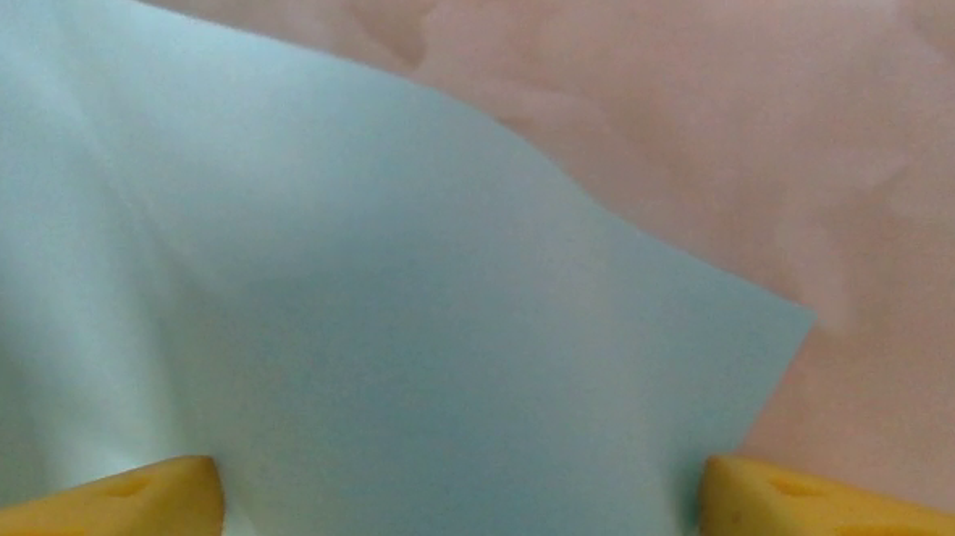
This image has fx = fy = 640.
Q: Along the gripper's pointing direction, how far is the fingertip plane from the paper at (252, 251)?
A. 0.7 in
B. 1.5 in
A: A
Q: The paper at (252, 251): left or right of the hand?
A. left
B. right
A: A
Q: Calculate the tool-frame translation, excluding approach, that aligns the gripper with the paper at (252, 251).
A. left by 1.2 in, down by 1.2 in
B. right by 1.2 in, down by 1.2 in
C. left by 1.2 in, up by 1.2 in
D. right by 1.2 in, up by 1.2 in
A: C
